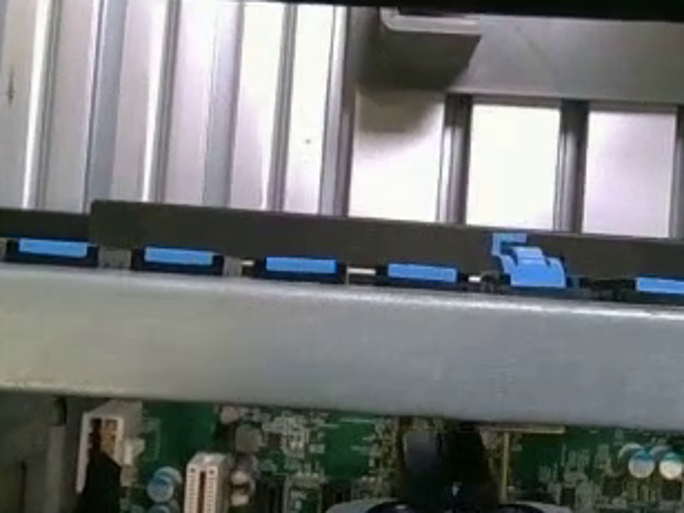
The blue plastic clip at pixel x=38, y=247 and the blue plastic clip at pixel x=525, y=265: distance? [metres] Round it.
0.08 m
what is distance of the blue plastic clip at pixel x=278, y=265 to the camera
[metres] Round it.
0.14 m
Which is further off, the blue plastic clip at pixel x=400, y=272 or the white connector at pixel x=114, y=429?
The white connector
